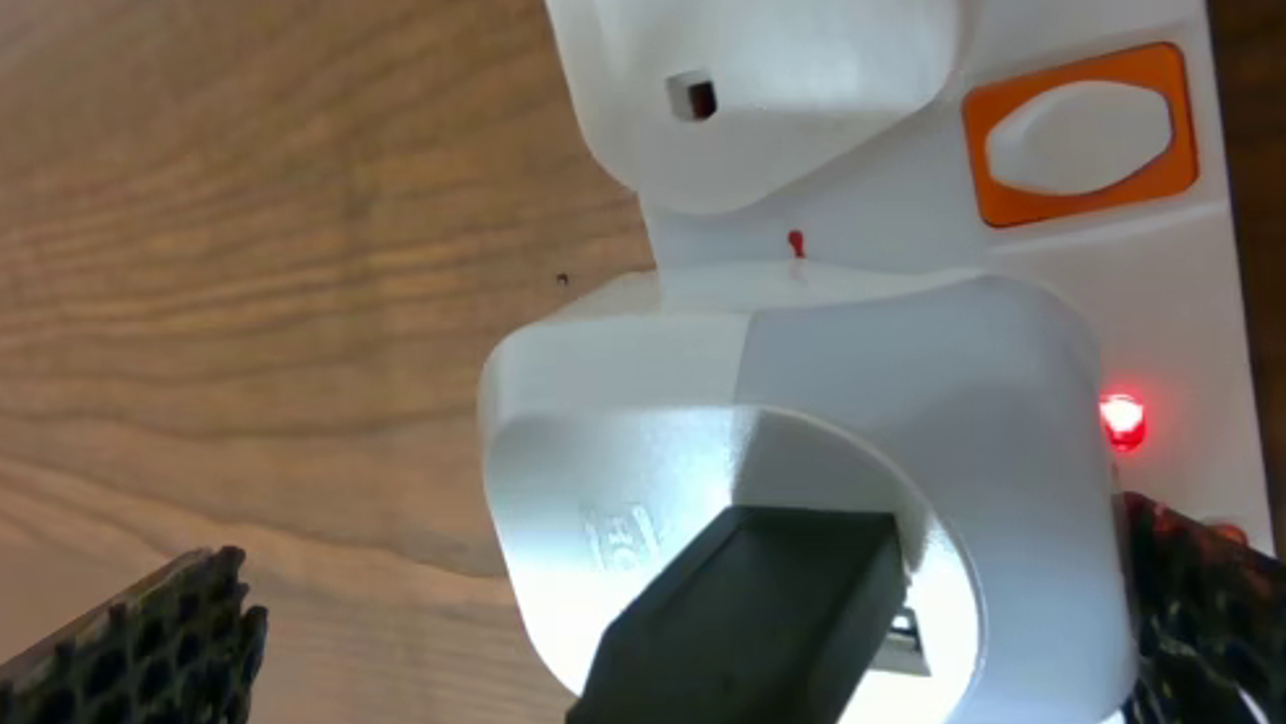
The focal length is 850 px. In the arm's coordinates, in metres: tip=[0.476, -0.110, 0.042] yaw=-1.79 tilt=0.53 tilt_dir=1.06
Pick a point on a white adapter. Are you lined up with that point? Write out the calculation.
White adapter: at (876, 3)
Going straight down, the gripper lands at: (630, 597)
Offset right in the picture ~ 0.017 m
Offset up in the picture ~ 0.063 m
Picture right, in the arm's axes = (cos(yaw), sin(yaw)) = (cos(-1.79), sin(-1.79)) = (-0.217, -0.976)
Picture up, in the arm's axes = (-sin(yaw), cos(yaw)) = (0.976, -0.217)
Move = offset right * picture right + offset up * picture up = 0.017 * (-0.217, -0.976) + 0.063 * (0.976, -0.217) = (0.058, -0.030) m
New position = tip + move = (0.476, -0.110) + (0.058, -0.030) = (0.534, -0.140) m
Length of the move = sqrt(0.058**2 + (-0.030)**2) = 0.065 m
Lined up (within 0.02 m)? 0.065 >= 0.02, so no
